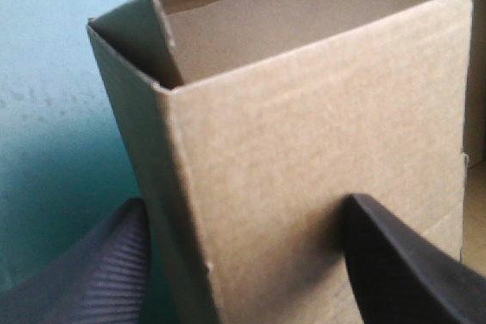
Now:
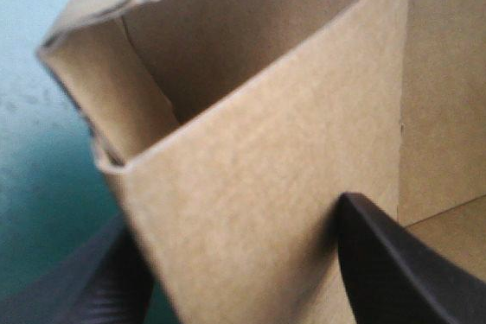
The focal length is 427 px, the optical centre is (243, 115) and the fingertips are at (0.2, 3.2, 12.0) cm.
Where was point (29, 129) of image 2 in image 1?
[17, 122]
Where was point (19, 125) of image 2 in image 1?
[8, 119]
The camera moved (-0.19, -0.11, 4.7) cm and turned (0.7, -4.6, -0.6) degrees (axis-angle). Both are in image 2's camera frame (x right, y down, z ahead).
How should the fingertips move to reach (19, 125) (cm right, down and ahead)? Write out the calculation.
Match in image 1: (8, 119)
Lens distortion: small
With the camera's turn undone = (8, 119) rotated by (-0.7, 4.6, 0.6) degrees = (51, 122)
Disparity in x = 51 − 19 = 32 px
Pixels from centre = 51 − 243 = -192 px
Depth = (focal length × move right − pixels from centre × move ahead) / disparity = (427 × (-0.19) − (-192) × 4.7) / 32 = (-81.13 − (-902.4)) / 32 = 821.27 / 32 = 25.7 cm
Right of the camera = (x − centre x) × depth / focal length = (19 − 243) × 25.7 / 427 = -13.5 cm
Down from the camera = (y − centre y) × depth / focal length = (125 − 115) × 25.7 / 427 = 0.6 cm
From the fingertips = (right, down, depth) − fingertips = (-13.5, 0.6, 25.7) − (0.2, 3.2, 12.0) = (-13.7, -2.6, 13.7) cm
Between the fingers? no
